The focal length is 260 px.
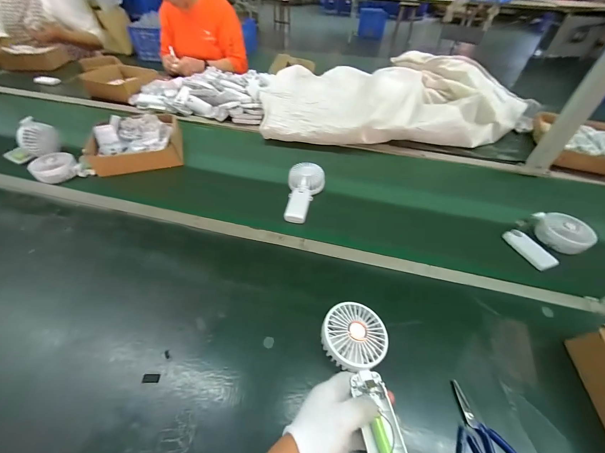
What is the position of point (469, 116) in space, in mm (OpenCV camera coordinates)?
(495, -329, 772)

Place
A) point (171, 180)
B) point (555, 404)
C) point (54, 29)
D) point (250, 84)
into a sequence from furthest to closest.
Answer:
point (54, 29) → point (250, 84) → point (171, 180) → point (555, 404)

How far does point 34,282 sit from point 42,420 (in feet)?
0.840

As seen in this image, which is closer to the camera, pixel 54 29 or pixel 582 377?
pixel 582 377

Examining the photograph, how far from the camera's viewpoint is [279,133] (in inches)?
30.13

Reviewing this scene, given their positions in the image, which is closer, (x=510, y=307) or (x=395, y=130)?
(x=510, y=307)

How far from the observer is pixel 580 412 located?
357mm

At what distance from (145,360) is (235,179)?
1.560 ft

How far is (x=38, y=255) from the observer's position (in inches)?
19.87

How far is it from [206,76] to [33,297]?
842 mm

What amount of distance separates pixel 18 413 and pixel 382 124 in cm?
90.6

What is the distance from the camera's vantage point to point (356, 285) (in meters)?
0.482

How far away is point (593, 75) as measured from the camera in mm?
556

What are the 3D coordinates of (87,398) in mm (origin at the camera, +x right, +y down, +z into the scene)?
(-289, 231, 348)

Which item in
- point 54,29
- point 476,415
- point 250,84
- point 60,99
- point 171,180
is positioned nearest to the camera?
point 476,415

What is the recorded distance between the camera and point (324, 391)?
1.026 ft

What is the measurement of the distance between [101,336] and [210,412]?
21.3 centimetres

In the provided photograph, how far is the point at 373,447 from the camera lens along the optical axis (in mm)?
295

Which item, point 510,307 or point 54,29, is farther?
point 54,29

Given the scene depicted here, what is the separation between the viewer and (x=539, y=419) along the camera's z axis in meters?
0.346

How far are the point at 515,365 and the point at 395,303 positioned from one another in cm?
17.7

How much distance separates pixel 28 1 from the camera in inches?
49.98

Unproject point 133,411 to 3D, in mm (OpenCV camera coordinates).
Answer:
(-222, 242, 340)
